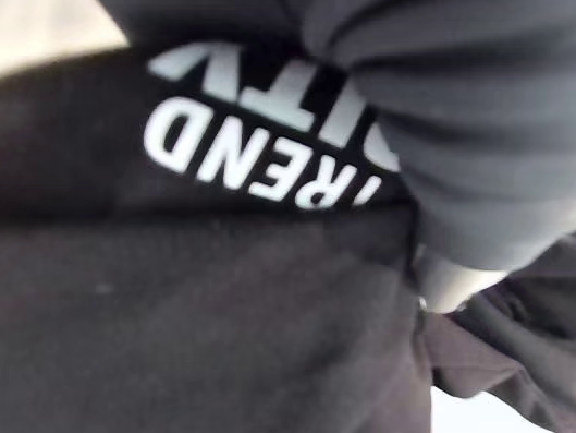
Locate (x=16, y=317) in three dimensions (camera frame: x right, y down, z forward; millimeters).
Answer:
(-72, 27, 94)

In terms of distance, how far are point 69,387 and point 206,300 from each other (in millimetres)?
44

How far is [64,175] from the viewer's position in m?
0.092

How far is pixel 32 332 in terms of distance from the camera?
94mm

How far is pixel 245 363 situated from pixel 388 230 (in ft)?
0.172

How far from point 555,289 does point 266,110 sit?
0.517 ft

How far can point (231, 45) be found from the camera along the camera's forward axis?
8.7 cm

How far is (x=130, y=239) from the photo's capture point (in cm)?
9.6

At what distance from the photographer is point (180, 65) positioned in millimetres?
87

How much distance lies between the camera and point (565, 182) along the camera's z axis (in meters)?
0.064

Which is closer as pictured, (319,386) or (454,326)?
(319,386)

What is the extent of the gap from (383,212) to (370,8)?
47mm

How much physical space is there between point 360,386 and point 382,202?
51mm

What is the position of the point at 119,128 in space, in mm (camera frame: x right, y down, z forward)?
(-44, -23, 90)

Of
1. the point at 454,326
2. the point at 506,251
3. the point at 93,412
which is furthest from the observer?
the point at 454,326

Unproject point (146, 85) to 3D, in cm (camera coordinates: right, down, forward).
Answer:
(-3.5, -3.3, 8.7)

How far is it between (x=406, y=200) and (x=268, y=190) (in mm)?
40

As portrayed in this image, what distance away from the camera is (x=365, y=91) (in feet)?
0.252

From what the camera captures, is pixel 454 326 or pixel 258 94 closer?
pixel 258 94

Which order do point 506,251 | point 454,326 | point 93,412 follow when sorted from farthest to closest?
point 454,326
point 93,412
point 506,251

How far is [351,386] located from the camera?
0.275 feet

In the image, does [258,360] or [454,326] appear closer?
[258,360]

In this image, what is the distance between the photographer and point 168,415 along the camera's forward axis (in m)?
0.099
